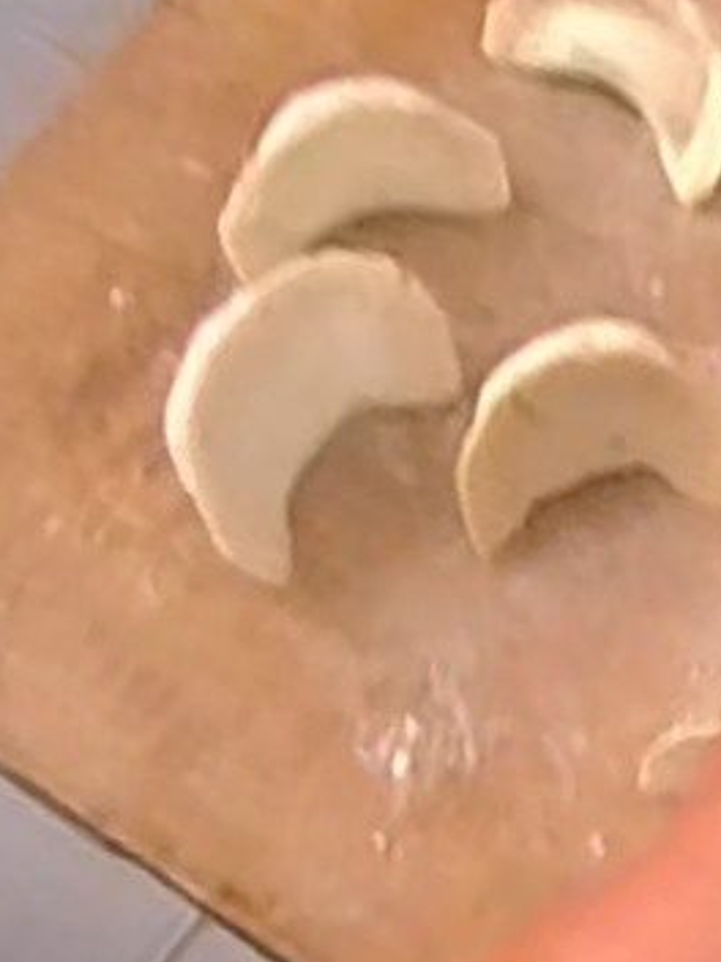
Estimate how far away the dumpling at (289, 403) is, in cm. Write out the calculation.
Edge pixels: (420, 280), (199, 518)
True span ≈ 6.5 cm
Apparent span = √((420 − 199)² + (518 − 280)²) = 325 px
Focal length ≈ 2020 px
Depth = focal length × true span ÷ apparent span = 2020 × 6.5 ÷ 325 = 40.4 cm
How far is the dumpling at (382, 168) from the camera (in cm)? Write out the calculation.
Edge pixels: (216, 223), (501, 145)
True span ≈ 6.2 cm
Apparent span = √((501 − 216)² + (223 − 145)²) = 295 px
Depth = focal length × true span ÷ apparent span = 2020 × 6.2 ÷ 295 = 42.5 cm
